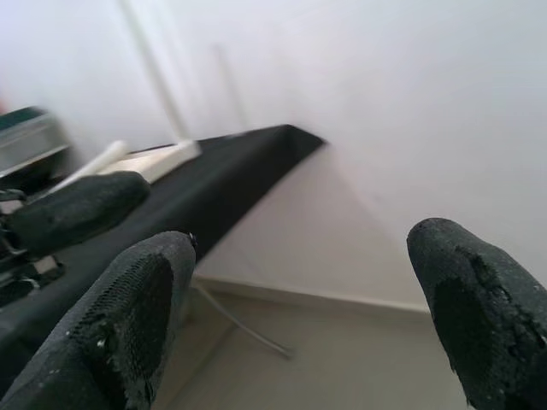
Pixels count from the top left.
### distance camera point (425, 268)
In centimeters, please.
8.9

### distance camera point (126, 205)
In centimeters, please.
19.1

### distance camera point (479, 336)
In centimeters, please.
6.6

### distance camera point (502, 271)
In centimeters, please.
6.6

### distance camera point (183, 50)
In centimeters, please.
81.5

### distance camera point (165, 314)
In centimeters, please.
7.6

